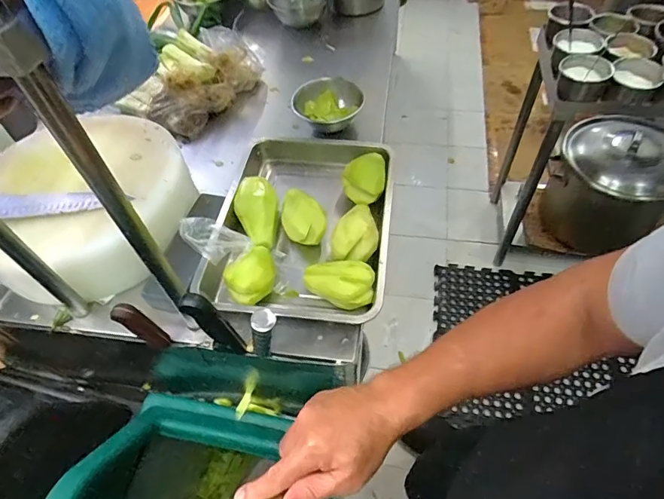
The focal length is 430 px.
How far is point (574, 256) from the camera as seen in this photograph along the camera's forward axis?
1612 mm

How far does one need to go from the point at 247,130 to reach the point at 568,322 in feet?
2.854

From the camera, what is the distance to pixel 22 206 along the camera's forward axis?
2.214ft

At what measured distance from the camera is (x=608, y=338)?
15.03 inches

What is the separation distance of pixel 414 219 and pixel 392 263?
239mm

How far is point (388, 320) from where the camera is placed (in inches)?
62.88

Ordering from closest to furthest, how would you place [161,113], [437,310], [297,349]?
[297,349] → [161,113] → [437,310]

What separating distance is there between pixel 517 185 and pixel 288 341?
1.514 m

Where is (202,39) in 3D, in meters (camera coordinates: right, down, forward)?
(-0.319, -0.515, 1.051)

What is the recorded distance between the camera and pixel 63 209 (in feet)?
2.268

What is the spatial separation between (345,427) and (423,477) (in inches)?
22.71

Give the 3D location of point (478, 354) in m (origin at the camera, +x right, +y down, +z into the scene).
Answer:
(0.140, 0.101, 0.410)

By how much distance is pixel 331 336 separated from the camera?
644 millimetres

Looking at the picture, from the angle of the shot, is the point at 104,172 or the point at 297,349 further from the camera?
the point at 297,349

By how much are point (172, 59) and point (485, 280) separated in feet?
4.228

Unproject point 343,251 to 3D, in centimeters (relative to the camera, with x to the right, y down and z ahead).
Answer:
(1.8, 0.3, 67.1)

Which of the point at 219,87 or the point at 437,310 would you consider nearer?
the point at 219,87

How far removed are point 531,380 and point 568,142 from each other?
4.427ft

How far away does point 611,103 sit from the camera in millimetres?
1105

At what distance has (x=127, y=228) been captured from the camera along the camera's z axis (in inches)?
18.63

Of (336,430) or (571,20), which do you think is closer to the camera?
(336,430)

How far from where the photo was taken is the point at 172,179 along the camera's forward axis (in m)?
0.732

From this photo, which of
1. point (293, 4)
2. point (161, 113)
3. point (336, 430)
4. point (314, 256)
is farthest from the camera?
point (293, 4)
